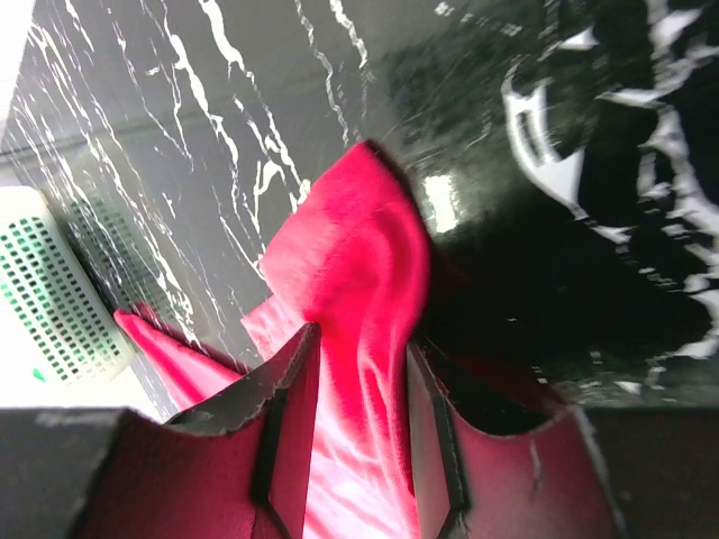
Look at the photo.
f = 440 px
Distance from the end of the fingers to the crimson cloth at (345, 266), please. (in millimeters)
~24 mm
